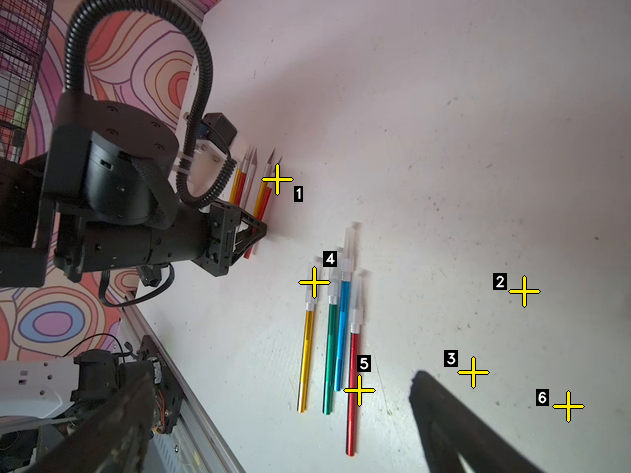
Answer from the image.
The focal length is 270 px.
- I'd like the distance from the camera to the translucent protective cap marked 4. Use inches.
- Around 11.4 inches.
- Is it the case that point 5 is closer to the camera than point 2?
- No.
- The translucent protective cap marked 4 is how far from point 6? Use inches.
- Around 7.6 inches.
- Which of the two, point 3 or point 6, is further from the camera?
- Point 3.
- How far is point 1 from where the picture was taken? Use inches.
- Around 14.1 inches.
